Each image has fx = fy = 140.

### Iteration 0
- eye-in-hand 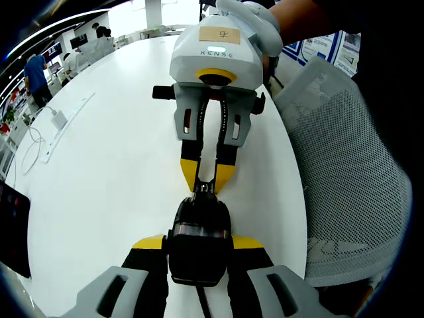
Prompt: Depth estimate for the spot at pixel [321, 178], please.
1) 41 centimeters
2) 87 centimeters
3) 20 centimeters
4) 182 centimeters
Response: 3

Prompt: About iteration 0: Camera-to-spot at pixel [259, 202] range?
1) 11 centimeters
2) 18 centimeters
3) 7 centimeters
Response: 2


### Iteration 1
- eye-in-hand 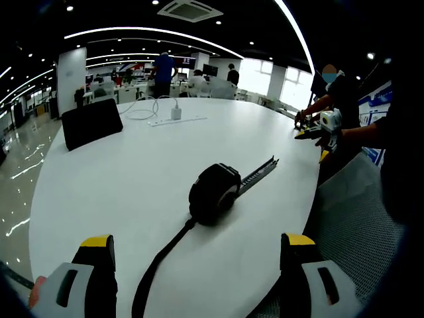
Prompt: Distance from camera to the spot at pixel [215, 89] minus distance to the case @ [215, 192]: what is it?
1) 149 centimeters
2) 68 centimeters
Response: 1

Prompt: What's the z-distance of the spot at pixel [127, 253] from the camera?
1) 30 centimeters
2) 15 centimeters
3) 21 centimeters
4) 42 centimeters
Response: 2

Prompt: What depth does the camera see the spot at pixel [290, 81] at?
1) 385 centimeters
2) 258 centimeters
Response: 1


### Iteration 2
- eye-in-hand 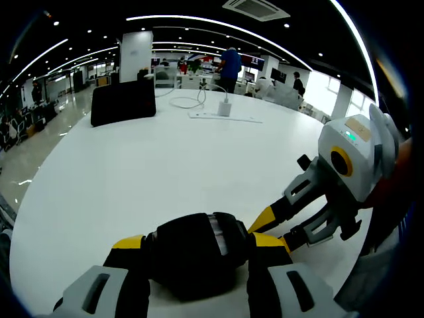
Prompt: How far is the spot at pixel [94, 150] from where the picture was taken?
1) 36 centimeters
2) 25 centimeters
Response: 2

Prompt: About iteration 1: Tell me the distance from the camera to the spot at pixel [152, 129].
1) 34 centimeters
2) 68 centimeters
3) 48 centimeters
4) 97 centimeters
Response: 3

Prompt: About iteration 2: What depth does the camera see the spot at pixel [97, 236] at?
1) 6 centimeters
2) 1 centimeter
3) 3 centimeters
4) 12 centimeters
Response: 4

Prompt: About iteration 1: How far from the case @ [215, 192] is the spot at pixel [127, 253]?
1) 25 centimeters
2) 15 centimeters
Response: 2

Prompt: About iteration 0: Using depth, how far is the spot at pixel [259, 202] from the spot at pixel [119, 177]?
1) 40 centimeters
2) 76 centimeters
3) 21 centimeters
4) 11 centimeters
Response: 3

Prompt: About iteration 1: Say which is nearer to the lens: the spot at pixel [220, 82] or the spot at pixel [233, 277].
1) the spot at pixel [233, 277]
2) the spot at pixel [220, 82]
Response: 1

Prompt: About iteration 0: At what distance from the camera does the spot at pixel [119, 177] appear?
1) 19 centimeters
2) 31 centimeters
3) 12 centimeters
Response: 1

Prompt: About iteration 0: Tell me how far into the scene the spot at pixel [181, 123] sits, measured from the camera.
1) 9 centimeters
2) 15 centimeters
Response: 2

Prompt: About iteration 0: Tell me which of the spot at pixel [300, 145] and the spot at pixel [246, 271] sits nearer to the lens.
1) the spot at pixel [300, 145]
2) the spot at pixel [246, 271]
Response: 2

